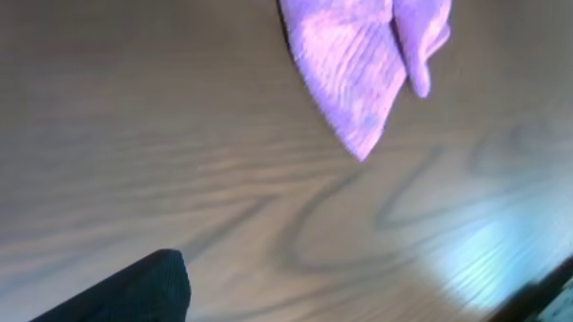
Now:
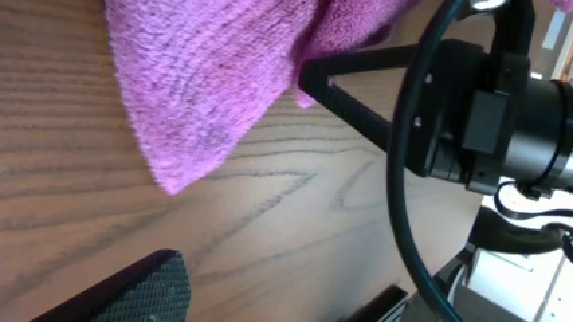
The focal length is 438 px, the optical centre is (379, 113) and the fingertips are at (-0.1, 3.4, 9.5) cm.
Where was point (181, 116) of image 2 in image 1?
[348, 111]
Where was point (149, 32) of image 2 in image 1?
[318, 73]
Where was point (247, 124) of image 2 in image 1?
[385, 111]
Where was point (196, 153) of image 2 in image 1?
[364, 130]
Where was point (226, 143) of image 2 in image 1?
[377, 124]
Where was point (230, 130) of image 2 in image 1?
[377, 116]
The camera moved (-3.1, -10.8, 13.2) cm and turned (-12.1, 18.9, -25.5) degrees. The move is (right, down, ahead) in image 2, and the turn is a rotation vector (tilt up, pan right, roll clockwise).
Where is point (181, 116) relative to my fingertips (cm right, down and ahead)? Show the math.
Same point in image 1: (348, 111)
Lens distortion: small
Without the rotation = (348, 111) rotated by (12.1, -18.9, 25.5) degrees = (222, -34)
Shift in y = -34 - 116 = -150 px
Pixels from centre = -34 - 113 = -147 px
Depth = (focal length × move down - pixels from centre × move ahead) / shift = (438 × (-10.8) - (-147) × 13.2) / (-150) = (-4730.4 - (-1940.4)) / (-150) = -2790 / (-150) = 18.6 cm
Right of the camera = (x - centre x) × depth / focal length = (181 - 379) × 18.6 / 438 = -8.4 cm
Down from the camera = (y - centre y) × depth / focal length = (116 - 113) × 18.6 / 438 = 0.1 cm
Offset = (right, down, depth) - fingertips = (-8.4, 0.1, 18.6) - (-0.1, 3.4, 9.5) = (-8.3, -3.3, 9.1) cm
Between the fingers? no
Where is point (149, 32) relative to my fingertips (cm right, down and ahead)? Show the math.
Same point in image 1: (318, 73)
Lens distortion: small
Without the rotation = (318, 73) rotated by (12.1, -18.9, 25.5) degrees = (205, -92)
Shift in y = -92 - 32 = -124 px
Pixels from centre = -92 - 113 = -205 px
Depth = (focal length × move down - pixels from centre × move ahead) / shift = (438 × (-10.8) - (-205) × 13.2) / (-124) = (-4730.4 - (-2706)) / (-124) = -2024.4 / (-124) = 16.3 cm
Right of the camera = (x - centre x) × depth / focal length = (149 - 379) × 16.3 / 438 = -8.6 cm
Down from the camera = (y - centre y) × depth / focal length = (32 - 113) × 16.3 / 438 = -3.0 cm
Offset = (right, down, depth) - fingertips = (-8.6, -3.0, 16.3) - (-0.1, 3.4, 9.5) = (-8.5, -6.4, 6.8) cm
Between the fingers? no
